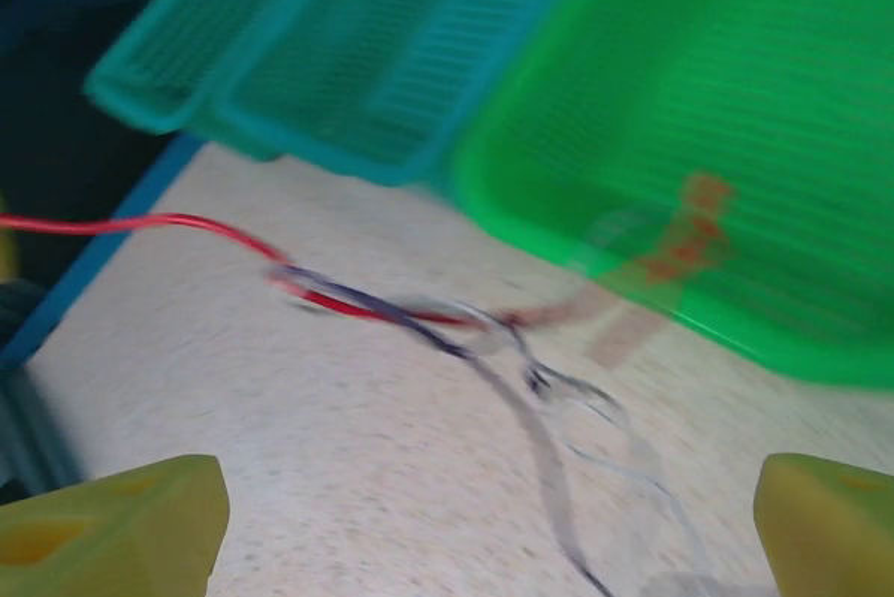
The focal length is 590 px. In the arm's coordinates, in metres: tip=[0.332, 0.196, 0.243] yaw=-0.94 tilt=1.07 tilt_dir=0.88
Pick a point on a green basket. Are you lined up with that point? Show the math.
Green basket: at (758, 44)
Going straight down, the gripper lands at: (689, 576)
Offset right in the image ≈ 0.104 m
Offset up in the image ≈ 0.313 m
Image right, in the arm's axes = (cos(yaw), sin(yaw)) = (cos(-0.94), sin(-0.94)) = (0.590, -0.808)
Image up, in the arm's axes = (-sin(yaw), cos(yaw)) = (0.808, 0.590)
Move = offset right * image right + offset up * image up = 0.104 * (0.590, -0.808) + 0.313 * (0.808, 0.590) = (0.314, 0.101) m
Target = tip + move = (0.332, 0.196) + (0.314, 0.101) = (0.646, 0.297) m
Length of the move = sqrt(0.314^2 + 0.101^2) = 0.330 m
Lined up (within 0.02 m)? 0.330 >= 0.02, so no
